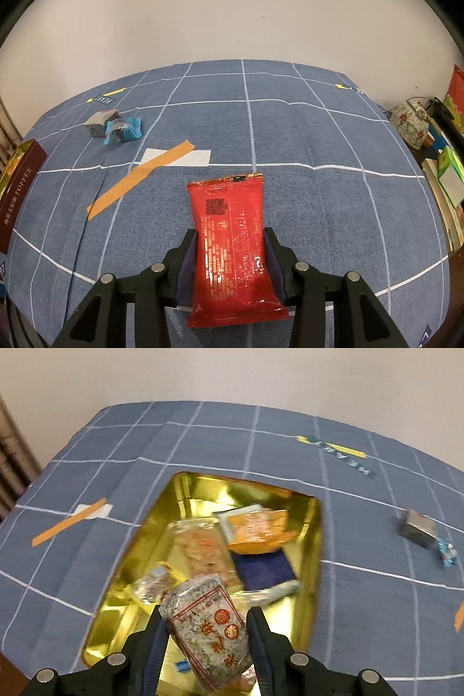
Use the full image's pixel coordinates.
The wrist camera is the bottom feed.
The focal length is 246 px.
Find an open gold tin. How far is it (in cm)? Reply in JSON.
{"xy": [314, 535], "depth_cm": 24.4}
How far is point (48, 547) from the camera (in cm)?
30.0
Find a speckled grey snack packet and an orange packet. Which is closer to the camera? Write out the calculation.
Speckled grey snack packet: pixel (210, 630), depth ≈ 11.4 cm
Orange packet: pixel (256, 529), depth ≈ 23.4 cm
Compare the depths: 11.4 < 23.4
Closer: speckled grey snack packet
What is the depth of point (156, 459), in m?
0.38
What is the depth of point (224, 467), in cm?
35.5
